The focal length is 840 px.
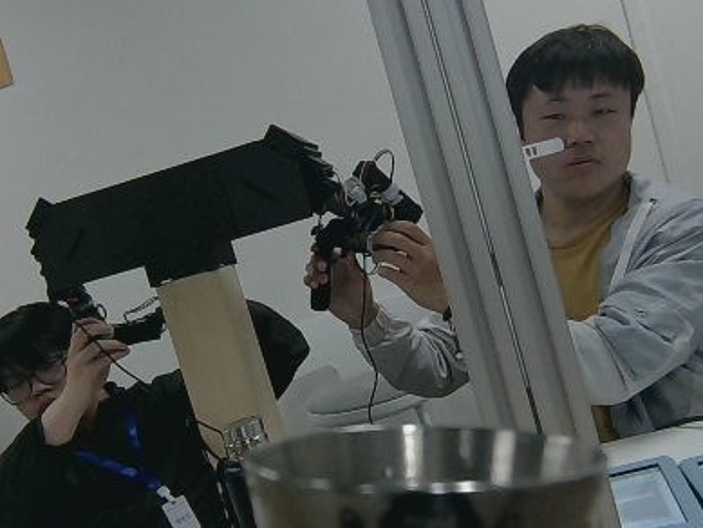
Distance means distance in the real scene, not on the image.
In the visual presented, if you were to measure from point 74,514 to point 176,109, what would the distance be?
1.36 meters

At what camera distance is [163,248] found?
1157 millimetres

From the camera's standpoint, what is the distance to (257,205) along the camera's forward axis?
1.13 metres

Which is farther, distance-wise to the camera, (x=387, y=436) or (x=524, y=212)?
(x=524, y=212)

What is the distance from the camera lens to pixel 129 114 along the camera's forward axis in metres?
2.48

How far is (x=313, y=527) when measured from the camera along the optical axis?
7.85 inches

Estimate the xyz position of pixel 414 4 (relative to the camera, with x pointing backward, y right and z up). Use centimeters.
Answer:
(-47.5, 3.5, 14.4)

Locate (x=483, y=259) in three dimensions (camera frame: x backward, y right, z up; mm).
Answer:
(-478, 75, 2)

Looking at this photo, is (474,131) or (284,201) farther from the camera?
(284,201)

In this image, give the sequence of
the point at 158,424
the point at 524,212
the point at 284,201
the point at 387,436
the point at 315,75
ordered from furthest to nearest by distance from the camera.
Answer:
the point at 315,75
the point at 158,424
the point at 284,201
the point at 524,212
the point at 387,436

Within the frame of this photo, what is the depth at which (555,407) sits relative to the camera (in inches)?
18.91

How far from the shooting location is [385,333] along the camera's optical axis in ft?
4.36

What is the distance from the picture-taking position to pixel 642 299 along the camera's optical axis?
1180mm

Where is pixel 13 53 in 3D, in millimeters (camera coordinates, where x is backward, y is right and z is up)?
(-2498, -995, 619)

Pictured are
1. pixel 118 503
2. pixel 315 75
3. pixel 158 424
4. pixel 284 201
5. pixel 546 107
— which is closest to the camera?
pixel 284 201

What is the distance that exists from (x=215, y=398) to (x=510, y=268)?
0.76 meters

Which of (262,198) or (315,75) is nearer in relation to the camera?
(262,198)

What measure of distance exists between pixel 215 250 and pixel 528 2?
150.4cm

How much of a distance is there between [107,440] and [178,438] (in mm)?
126

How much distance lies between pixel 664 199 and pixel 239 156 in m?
0.64

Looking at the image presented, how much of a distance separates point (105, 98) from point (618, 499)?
2.01 metres

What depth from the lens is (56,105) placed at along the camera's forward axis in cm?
249.7

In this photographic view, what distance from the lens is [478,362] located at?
1.594ft
